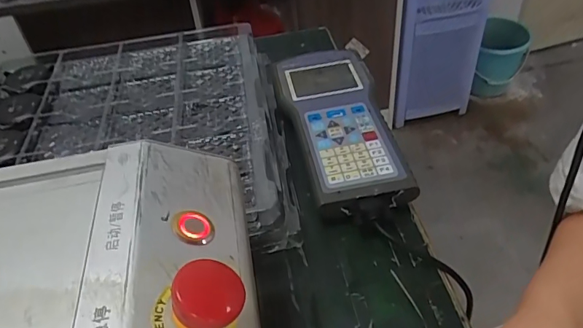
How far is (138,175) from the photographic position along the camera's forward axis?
0.790 feet

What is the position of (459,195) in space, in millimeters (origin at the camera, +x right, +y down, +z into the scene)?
(506, 96, 1375)

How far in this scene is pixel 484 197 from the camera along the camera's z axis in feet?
4.435

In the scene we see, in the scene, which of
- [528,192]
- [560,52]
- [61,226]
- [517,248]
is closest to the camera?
[61,226]

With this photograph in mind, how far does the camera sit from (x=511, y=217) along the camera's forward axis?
1277 mm

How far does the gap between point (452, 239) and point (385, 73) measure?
1.827 ft

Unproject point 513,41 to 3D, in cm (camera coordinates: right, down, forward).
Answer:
(78.6, -43.2, 161.6)

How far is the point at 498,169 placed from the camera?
1.440m

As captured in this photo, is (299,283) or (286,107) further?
(286,107)

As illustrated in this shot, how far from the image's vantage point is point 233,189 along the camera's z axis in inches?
10.36

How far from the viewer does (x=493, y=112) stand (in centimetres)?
168.5

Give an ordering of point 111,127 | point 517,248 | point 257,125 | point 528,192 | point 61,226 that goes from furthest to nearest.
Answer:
point 528,192, point 517,248, point 111,127, point 257,125, point 61,226

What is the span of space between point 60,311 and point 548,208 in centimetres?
137.8

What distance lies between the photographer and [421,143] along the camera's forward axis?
1537 millimetres

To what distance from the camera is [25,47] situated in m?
1.283

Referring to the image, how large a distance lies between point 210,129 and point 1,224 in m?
0.219

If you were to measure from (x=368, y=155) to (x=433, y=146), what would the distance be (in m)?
1.192

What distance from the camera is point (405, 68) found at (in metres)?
1.457

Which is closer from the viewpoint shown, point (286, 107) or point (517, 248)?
point (286, 107)

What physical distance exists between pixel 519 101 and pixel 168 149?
173.9cm

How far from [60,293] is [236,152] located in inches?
8.93

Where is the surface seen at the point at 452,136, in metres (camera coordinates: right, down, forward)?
(0.547, -0.093, 1.547)

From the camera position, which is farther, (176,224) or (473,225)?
(473,225)
